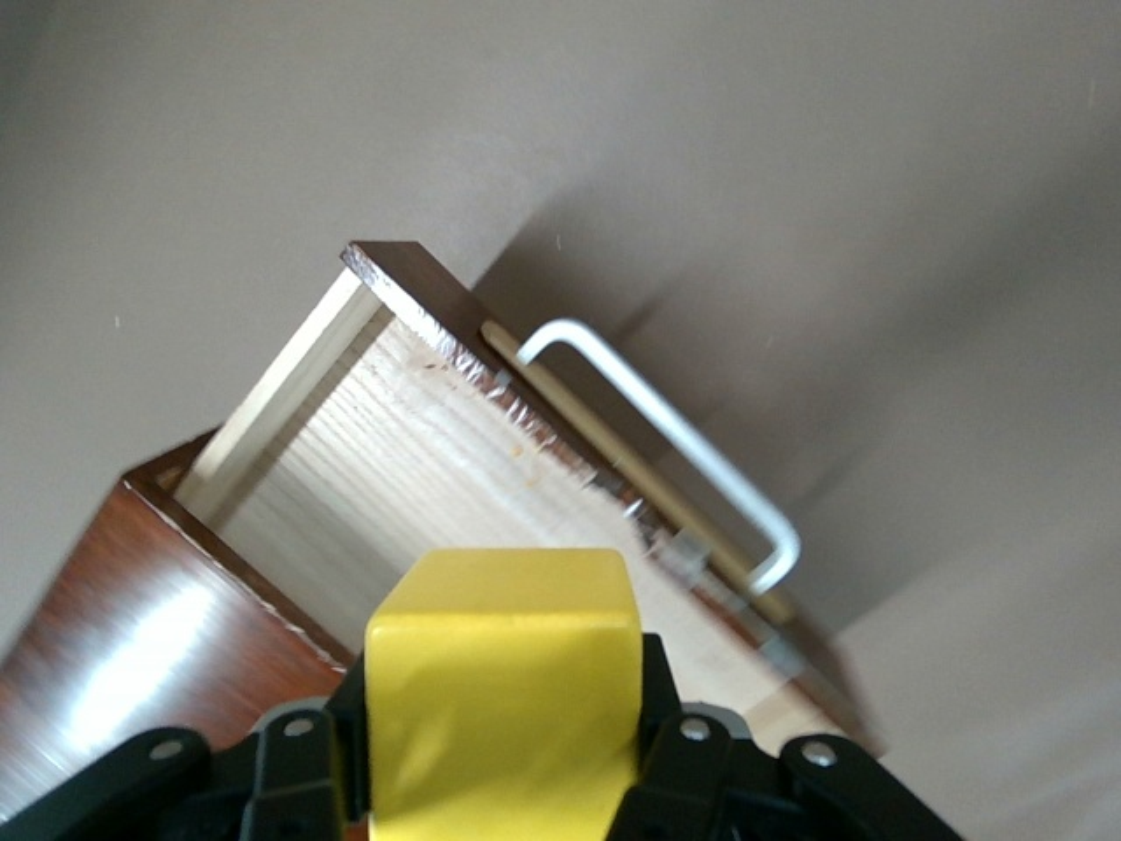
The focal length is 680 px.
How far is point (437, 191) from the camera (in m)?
0.45
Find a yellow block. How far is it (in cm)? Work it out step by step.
Position in the image: (503, 652)
Edge pixels: (368, 695), (640, 695)
Size in the image = 640 − 368 = 272 px
True size ≈ 4.8 cm
Depth = focal length × true size ÷ size in the image = 680 × 4.8 ÷ 272 = 12.0 cm
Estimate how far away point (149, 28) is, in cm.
45.0
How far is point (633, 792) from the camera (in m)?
0.09
